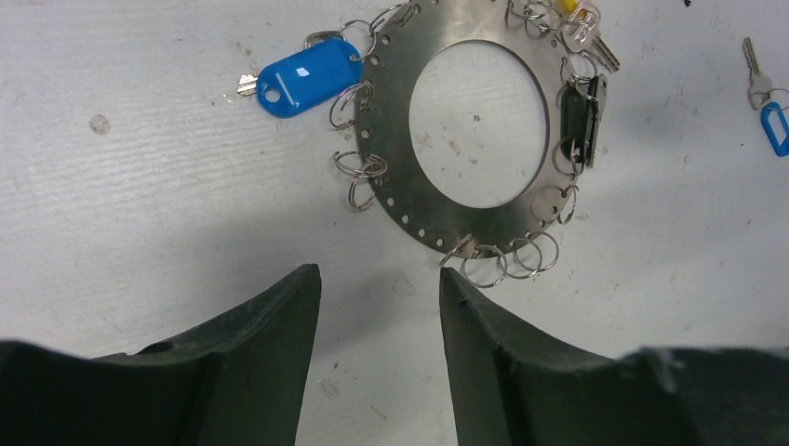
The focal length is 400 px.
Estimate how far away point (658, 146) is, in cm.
26.4
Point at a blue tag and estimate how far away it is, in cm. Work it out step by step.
Position in the image: (311, 76)
Endpoints: (260, 101), (357, 53)
Size in the image = √((357 - 260)² + (101 - 53)²) = 108 px
True size ≈ 4.9 cm
Distance = focal length · true size / size in the image = 400 · 4.9 / 108 = 18.1 cm
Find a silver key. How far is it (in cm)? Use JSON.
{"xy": [760, 97], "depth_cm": 30.3}
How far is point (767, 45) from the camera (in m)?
0.30
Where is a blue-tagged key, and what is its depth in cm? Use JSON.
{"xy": [776, 143], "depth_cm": 31.2}
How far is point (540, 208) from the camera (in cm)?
22.8
